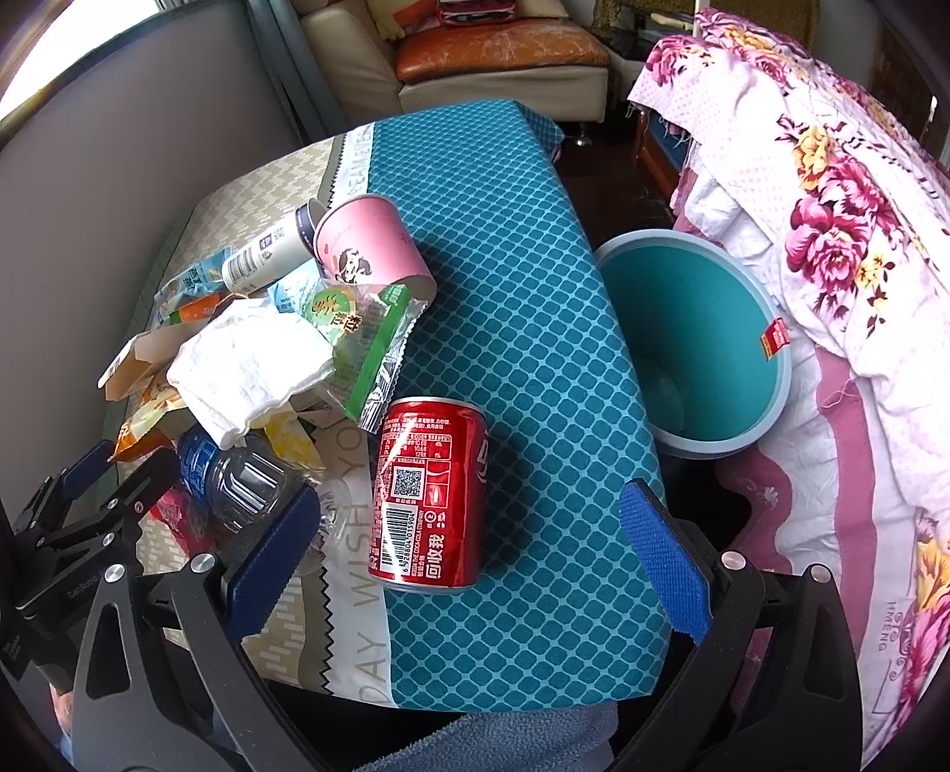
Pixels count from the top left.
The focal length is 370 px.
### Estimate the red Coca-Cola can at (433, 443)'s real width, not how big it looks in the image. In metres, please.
0.054 m wide.

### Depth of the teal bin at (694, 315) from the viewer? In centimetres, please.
It's 39.5 cm away.

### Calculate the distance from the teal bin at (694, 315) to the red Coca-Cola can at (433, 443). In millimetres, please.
Close to 395 mm.

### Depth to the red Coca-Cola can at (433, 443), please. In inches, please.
The depth is 6.7 in.

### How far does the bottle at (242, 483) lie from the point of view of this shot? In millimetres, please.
Depth: 166 mm.

